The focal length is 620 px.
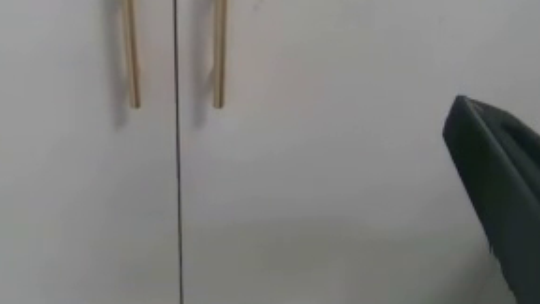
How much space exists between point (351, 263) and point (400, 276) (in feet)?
0.25

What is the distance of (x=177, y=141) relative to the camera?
0.66m

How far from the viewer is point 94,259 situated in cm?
76.4

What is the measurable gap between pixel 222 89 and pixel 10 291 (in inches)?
17.39

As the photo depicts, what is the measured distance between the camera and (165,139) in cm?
65.1

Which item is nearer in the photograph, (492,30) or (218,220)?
(492,30)

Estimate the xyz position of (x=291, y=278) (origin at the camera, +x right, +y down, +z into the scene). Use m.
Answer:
(0.026, 0.168, 0.834)

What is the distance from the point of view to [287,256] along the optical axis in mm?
800

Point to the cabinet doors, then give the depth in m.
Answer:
[179, 85], 0.607 m

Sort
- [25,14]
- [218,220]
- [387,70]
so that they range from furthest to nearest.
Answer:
[218,220] > [387,70] > [25,14]

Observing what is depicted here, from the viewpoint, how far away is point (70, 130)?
2.052ft

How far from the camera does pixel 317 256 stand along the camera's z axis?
80.6 centimetres

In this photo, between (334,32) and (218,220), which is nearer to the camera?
(334,32)

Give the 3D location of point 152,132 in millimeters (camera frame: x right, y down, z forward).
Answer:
(-125, -21, 641)

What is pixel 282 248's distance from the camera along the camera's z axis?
0.79 metres

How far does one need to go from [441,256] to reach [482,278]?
0.09 meters

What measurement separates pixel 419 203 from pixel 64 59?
0.44 meters

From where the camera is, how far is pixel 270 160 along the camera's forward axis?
0.69 meters
